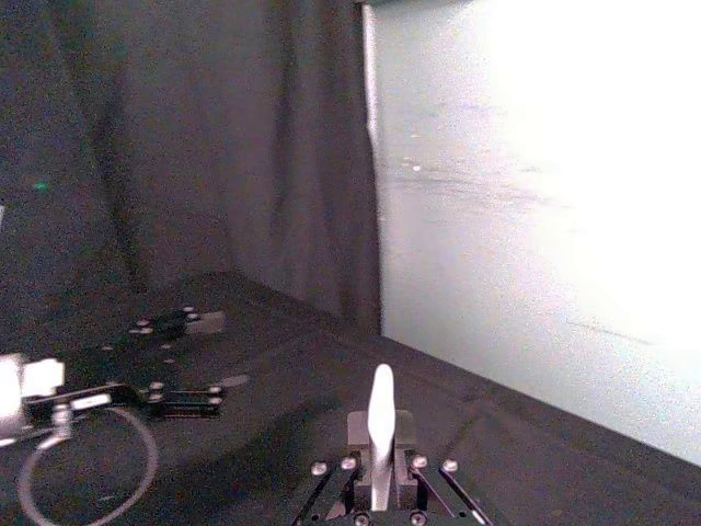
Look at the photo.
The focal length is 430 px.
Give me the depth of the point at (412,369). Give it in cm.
Roughly 51.3 cm.
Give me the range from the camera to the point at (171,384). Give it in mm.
I'd say 330 mm.
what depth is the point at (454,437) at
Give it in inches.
16.1 in or so.
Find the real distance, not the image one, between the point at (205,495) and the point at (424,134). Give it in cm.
67.0 cm
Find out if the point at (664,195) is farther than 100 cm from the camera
no
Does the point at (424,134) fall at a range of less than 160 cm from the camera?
yes
